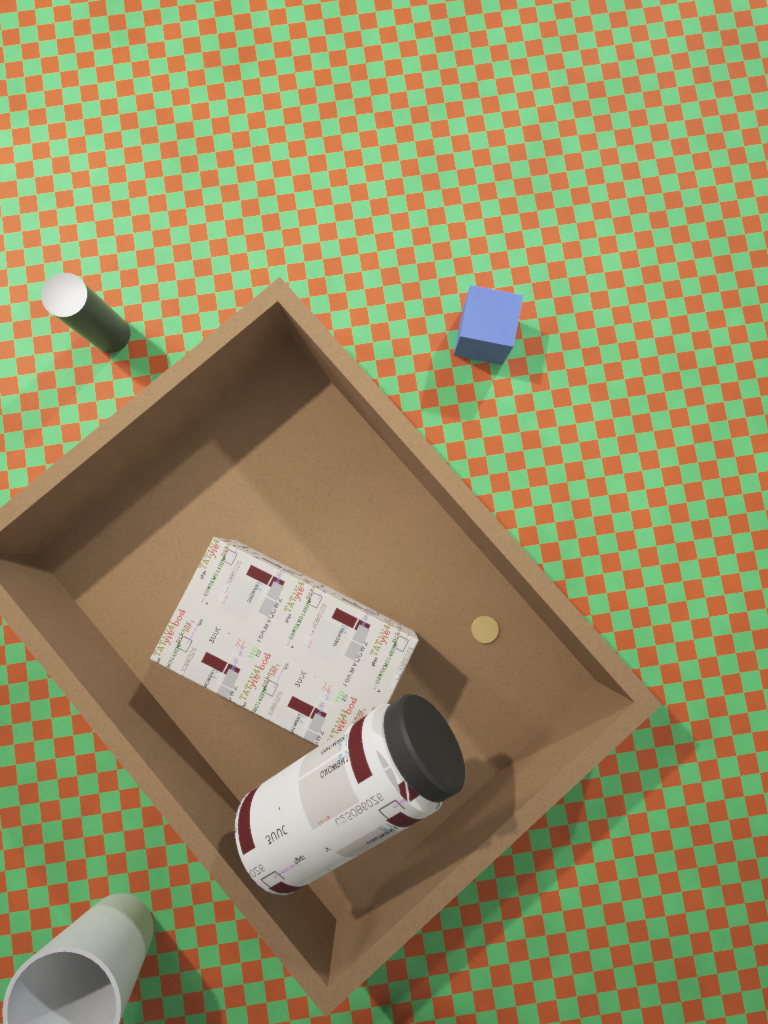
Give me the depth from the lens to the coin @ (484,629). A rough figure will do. 18 inches
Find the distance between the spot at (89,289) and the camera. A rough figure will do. 17 inches
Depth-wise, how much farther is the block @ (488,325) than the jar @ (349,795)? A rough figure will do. 5 inches
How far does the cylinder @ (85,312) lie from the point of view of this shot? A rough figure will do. 17 inches
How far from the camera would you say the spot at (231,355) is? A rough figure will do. 17 inches
